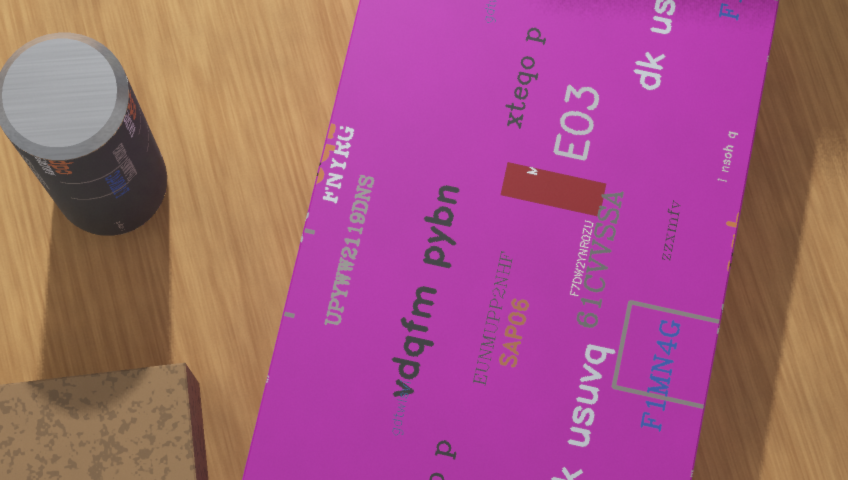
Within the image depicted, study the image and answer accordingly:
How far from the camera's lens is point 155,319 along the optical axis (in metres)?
0.792

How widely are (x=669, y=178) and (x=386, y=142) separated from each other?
0.125m

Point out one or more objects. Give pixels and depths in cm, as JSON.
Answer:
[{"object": "can", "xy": [82, 132], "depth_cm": 67.2}]

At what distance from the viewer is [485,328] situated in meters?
0.737

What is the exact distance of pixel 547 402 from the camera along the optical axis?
73.0cm

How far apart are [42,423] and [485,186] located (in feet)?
0.703

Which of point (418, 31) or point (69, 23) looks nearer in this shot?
point (418, 31)

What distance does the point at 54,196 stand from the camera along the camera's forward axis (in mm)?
745

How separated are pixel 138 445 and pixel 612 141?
24.3 centimetres

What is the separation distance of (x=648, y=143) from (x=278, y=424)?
0.666ft

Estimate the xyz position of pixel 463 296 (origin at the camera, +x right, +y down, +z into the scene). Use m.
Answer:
(0.017, 0.024, 0.740)

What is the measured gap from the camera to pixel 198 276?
0.797m

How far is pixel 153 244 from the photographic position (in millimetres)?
800

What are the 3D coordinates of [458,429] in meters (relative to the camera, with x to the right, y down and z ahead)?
(0.015, 0.080, 0.727)

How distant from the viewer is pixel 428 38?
0.767 meters

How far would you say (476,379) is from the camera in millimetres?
732

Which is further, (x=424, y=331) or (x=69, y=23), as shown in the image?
(x=69, y=23)
